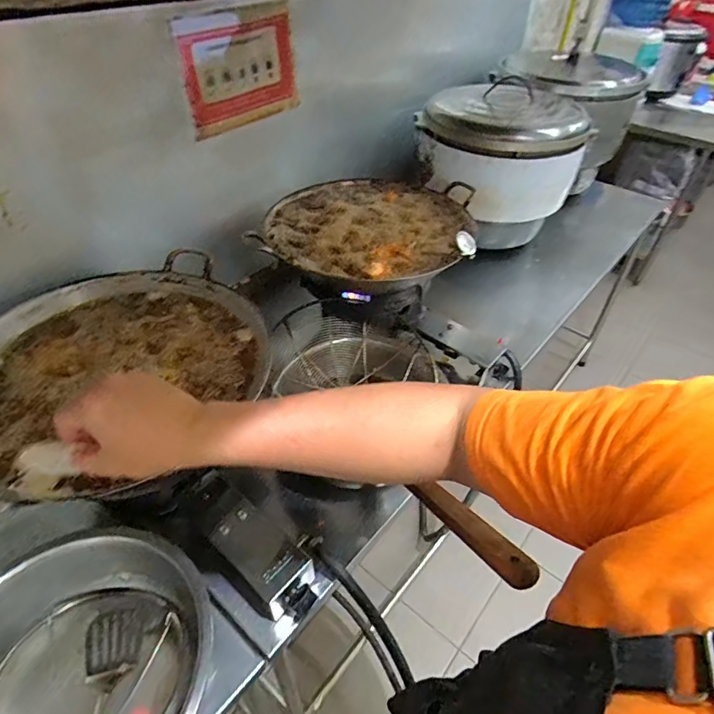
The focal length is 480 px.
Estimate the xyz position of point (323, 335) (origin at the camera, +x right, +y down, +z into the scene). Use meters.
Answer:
(-0.069, -0.045, 0.984)

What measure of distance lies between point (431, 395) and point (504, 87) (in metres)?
1.24

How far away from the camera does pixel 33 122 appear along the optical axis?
0.79 metres

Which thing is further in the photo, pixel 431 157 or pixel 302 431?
pixel 431 157

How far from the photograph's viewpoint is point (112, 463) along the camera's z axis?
0.43m

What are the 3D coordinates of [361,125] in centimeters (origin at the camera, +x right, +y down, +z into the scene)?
(1.2, -66.8, 137.9)

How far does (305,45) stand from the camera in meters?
1.30

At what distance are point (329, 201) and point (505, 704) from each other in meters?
1.06

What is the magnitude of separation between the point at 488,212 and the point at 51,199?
1.10m

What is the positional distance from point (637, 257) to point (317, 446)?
264.1cm

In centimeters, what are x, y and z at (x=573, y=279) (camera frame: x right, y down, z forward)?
(66.2, -23.8, 145.8)

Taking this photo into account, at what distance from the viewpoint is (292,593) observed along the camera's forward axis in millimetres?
709

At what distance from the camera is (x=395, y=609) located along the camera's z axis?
147.8 cm

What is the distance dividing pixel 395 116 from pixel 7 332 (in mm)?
1130

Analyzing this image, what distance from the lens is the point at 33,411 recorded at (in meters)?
0.69

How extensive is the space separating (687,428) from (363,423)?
0.26 meters

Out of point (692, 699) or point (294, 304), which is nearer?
point (692, 699)

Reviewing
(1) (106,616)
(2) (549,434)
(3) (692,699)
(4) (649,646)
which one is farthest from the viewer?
(1) (106,616)

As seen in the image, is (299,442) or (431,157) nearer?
(299,442)

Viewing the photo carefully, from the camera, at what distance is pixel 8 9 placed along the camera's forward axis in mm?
709

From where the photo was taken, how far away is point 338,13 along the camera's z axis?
4.228 feet

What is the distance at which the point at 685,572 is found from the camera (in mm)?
235

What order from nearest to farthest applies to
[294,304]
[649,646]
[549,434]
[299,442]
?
[649,646]
[549,434]
[299,442]
[294,304]
